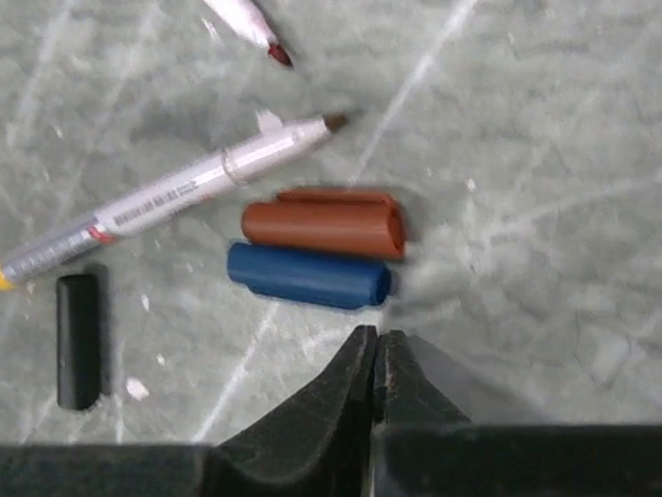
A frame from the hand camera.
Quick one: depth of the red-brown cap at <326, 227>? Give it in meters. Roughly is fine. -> 0.14 m, roughly.
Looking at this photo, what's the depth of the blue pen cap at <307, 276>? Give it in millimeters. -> It's 147 mm away.
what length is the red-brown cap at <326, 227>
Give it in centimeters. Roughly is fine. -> That's around 4 cm.
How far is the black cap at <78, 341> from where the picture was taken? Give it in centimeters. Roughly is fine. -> That's 19 cm.
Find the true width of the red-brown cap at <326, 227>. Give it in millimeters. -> Maybe 15 mm.
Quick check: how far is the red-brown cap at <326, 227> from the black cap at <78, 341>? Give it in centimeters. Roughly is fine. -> They're about 10 cm apart.
